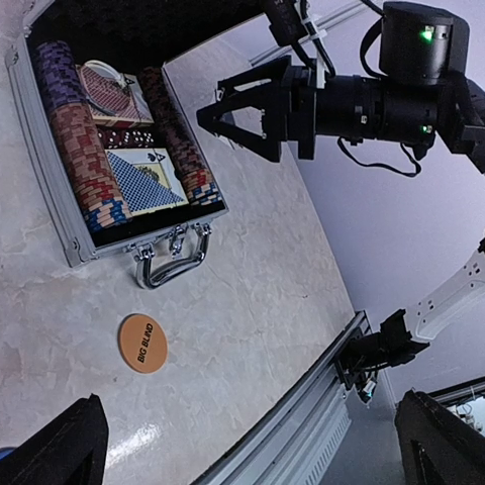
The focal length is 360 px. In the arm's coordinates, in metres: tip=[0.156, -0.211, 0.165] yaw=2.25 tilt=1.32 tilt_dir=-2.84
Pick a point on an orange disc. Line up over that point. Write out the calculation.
Orange disc: at (142, 341)
Spot straight below the gripper: (30, 427)
Error right in the image ≈ 0.079 m
Error up in the image ≈ 0.090 m
Image right, in the arm's axes = (cos(yaw), sin(yaw)) = (cos(2.25), sin(2.25)) = (-0.628, 0.778)
Image up, in the arm's axes = (-sin(yaw), cos(yaw)) = (-0.778, -0.628)
Move = error right · image right + error up · image up = 0.079 · (-0.628, 0.778) + 0.090 · (-0.778, -0.628) = (-0.120, 0.005) m
Target = tip + move = (0.156, -0.211) + (-0.120, 0.005) = (0.036, -0.206) m
Length of the move = √((-0.120)² + 0.005²) = 0.120 m
Lined up before moving (within 0.02 m)? 0.120 ≥ 0.02, so no
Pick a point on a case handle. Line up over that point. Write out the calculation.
Case handle: at (148, 278)
Spot straight below the gripper: (30, 427)
Error right in the image ≈ 0.066 m
Error up in the image ≈ 0.139 m
Image right, in the arm's axes = (cos(yaw), sin(yaw)) = (cos(2.25), sin(2.25)) = (-0.628, 0.778)
Image up, in the arm's axes = (-sin(yaw), cos(yaw)) = (-0.778, -0.628)
Move = error right · image right + error up · image up = 0.066 · (-0.628, 0.778) + 0.139 · (-0.778, -0.628) = (-0.150, -0.036) m
Target = tip + move = (0.156, -0.211) + (-0.150, -0.036) = (0.006, -0.247) m
Length of the move = √((-0.150)² + (-0.036)²) = 0.154 m
Lined up before moving (within 0.02 m)? 0.154 ≥ 0.02, so no
